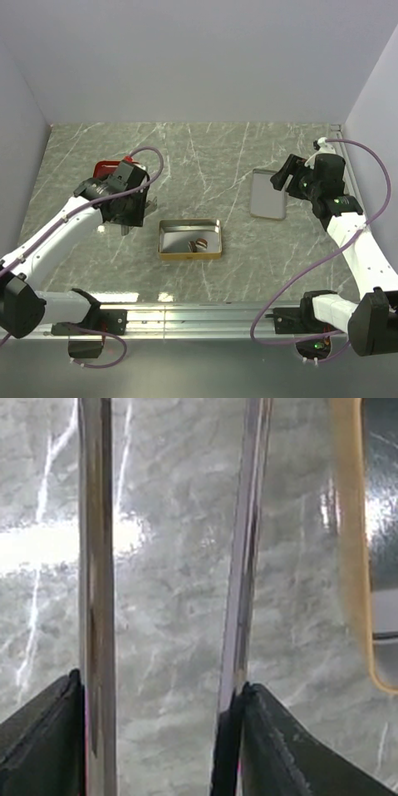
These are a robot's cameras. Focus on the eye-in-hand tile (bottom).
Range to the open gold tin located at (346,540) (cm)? Approx. 26 centimeters
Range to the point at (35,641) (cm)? Approx. 30 centimeters
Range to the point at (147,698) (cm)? Approx. 31 centimeters
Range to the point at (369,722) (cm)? Approx. 31 centimeters
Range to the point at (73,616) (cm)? Approx. 29 centimeters
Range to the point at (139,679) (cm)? Approx. 30 centimeters
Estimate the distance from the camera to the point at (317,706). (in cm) Approx. 31 centimeters
